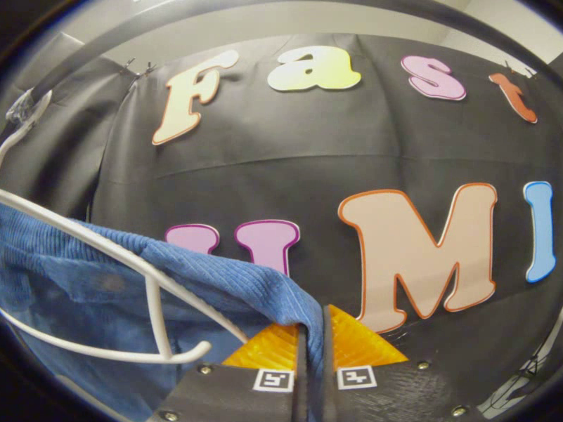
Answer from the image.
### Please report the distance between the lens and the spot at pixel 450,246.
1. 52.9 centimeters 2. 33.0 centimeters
2

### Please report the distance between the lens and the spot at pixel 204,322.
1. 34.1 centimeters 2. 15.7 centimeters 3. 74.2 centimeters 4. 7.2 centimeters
2

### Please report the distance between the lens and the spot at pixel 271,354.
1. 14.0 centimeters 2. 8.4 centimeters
2

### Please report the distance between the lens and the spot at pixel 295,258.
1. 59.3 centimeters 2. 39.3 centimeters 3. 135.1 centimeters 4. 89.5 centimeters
2

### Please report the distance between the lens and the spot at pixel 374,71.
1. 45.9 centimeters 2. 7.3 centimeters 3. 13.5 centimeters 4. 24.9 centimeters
1

